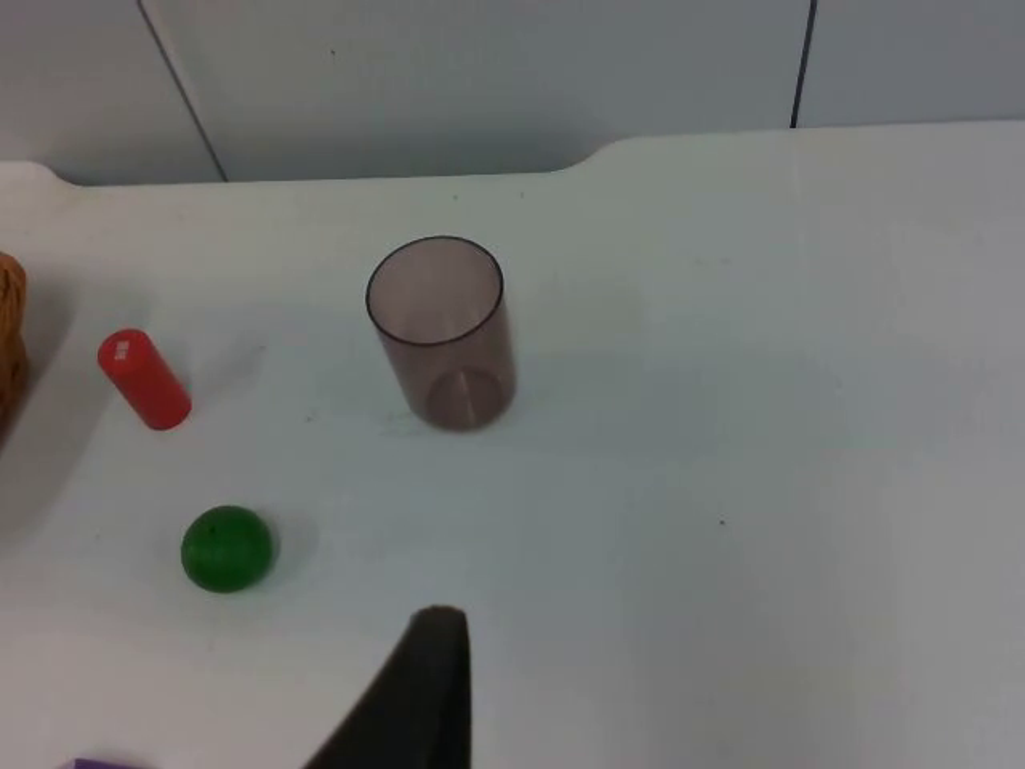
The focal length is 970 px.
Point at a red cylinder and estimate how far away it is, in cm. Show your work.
Position in the image: (130, 359)
Endpoints: (111, 335), (179, 422)
Span in pixels = sqrt((179 - 111)^2 + (422 - 335)^2) = 110 px
Physical span ≈ 6.6 cm
Depth = focal length * physical span / span in pixels = 970 * 6.6 / 110 = 58.2 cm
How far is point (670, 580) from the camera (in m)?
0.490
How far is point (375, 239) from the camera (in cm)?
65.1
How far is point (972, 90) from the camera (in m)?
0.625
